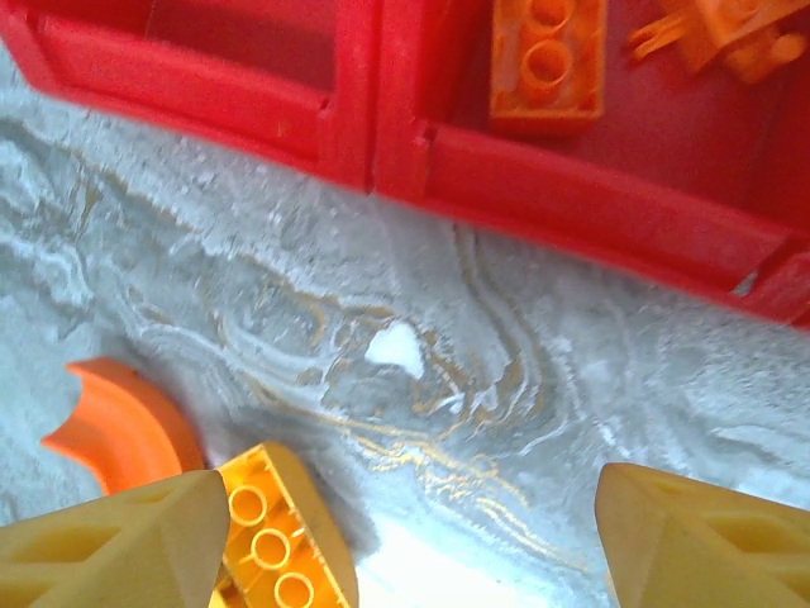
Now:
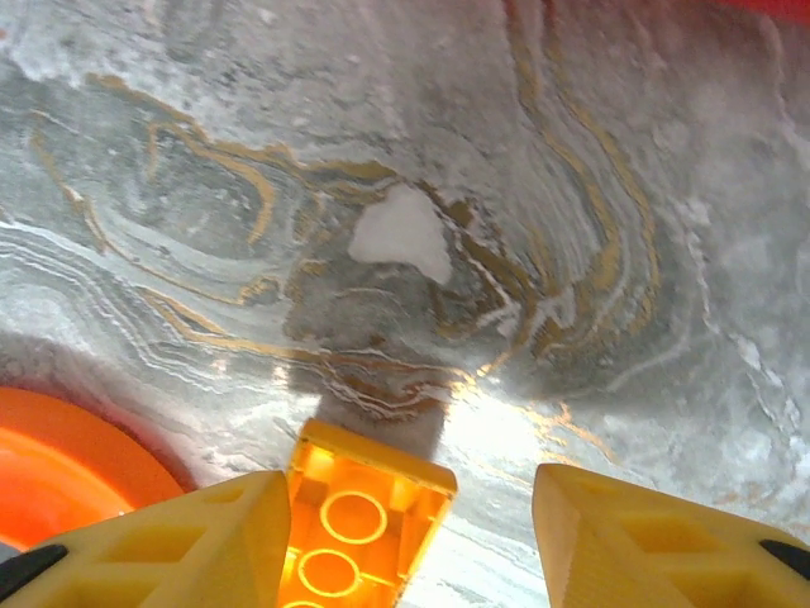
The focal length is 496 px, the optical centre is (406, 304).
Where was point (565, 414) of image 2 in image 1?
[493, 470]
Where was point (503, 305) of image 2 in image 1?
[453, 394]
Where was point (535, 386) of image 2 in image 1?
[474, 449]
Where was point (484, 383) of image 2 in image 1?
[441, 444]
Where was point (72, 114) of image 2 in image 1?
[224, 273]
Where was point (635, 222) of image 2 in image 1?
[529, 348]
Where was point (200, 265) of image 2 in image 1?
[278, 359]
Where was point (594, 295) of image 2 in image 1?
[508, 390]
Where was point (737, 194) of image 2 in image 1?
[585, 335]
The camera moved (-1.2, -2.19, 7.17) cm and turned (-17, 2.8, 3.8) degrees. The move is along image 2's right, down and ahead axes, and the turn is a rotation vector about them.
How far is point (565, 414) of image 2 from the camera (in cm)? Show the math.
Same point in image 1: (493, 470)
Lens distortion: small
With the camera's turn undone = (493, 470) rotated by (17, -2.8, -3.8) degrees = (470, 312)
Parallax in y = 312 − 414 = -102 px
Pixels from centre = 312 − 304 = 8 px
Depth = (focal length × move down − pixels from centre × move ahead) ÷ parallax = (496 × (-2.19) − 8 × 7.17) ÷ (-102) = (-1086.24 − 57.36) ÷ (-102) = -1143.6 ÷ (-102) = 11.2 cm
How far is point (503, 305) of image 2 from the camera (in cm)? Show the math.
Same point in image 1: (453, 394)
Lens distortion: small
With the camera's turn undone = (453, 394) rotated by (17, -2.8, -3.8) degrees = (429, 243)
Parallax in x = 429 − 503 = -74 px
Pixels from centre = 429 − 406 = 23 px
Depth = (focal length × move right − pixels from centre × move ahead) ÷ parallax = (496 × (-1.2) − 23 × 7.17) ÷ (-74) = (-595.2 − 164.91) ÷ (-74) = -760.11 ÷ (-74) = 10.3 cm
